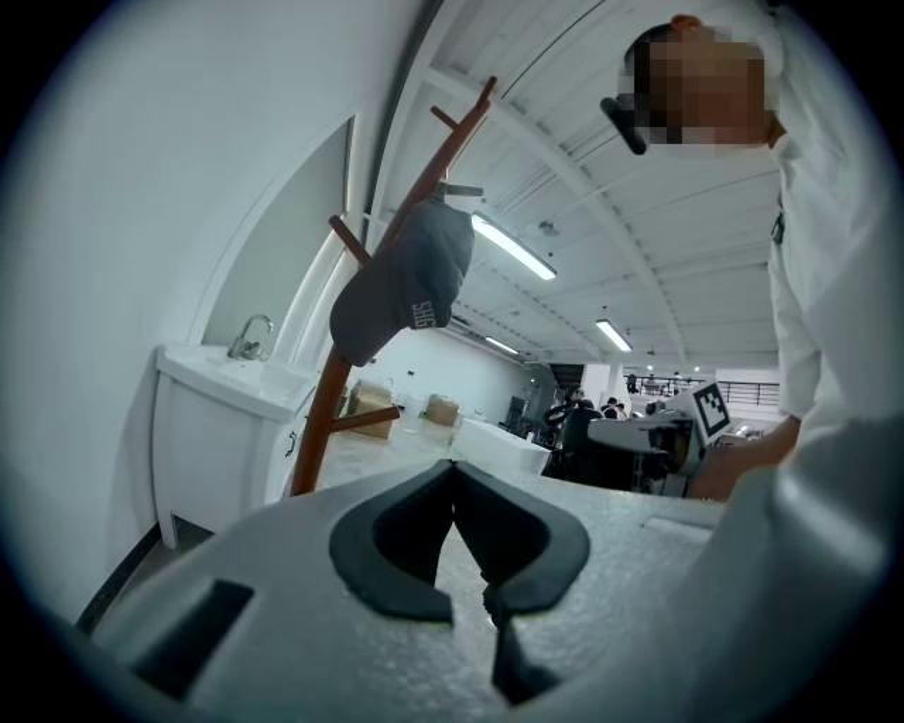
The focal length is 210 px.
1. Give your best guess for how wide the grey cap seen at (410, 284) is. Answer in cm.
around 11.4 cm
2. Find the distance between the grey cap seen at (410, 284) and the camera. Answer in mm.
around 230 mm
